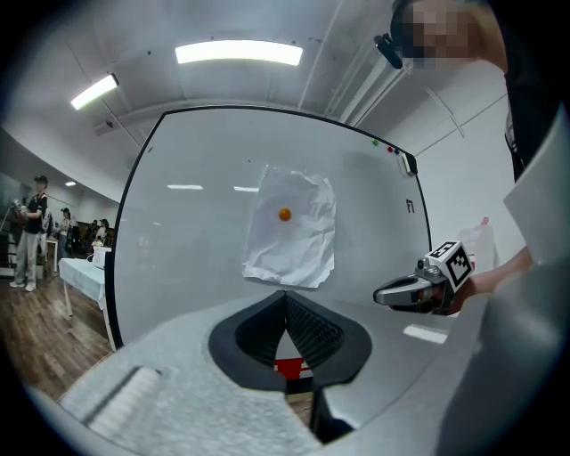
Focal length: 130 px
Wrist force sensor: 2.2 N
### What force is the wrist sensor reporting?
The wrist sensor is reporting 2.2 N.

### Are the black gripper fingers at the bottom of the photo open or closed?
Closed, tips together

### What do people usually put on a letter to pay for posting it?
A postage stamp

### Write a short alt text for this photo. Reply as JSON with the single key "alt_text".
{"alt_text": "Wide-angle view from a gripper facing a whiteboard in a busy room, with a person standing at the right"}

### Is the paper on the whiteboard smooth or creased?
The paper is creased and wrinkled.

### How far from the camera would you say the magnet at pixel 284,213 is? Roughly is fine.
Roughly 34 cm

